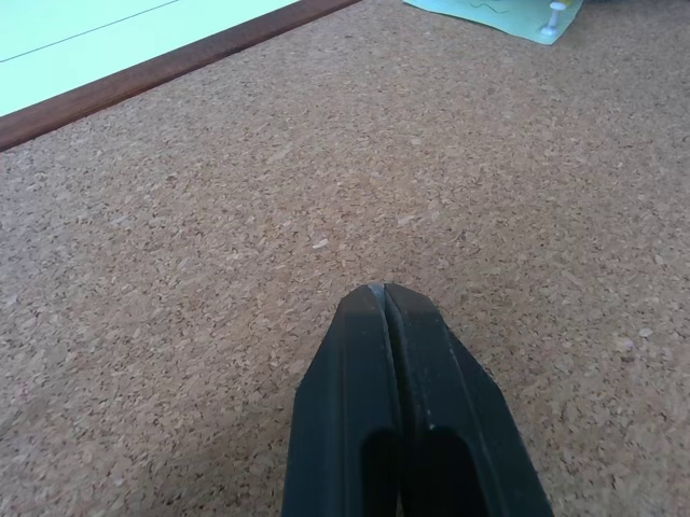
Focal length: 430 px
point column 272, row 397 distance from viewpoint (centimetres) = 9.6
point column 95, row 437 depth value (centimetres) = 9.1
sensor-to-point column 569, row 112 distance (centimetres) = 15.3
camera depth of point column 125, row 87 (centimetres) = 16.9
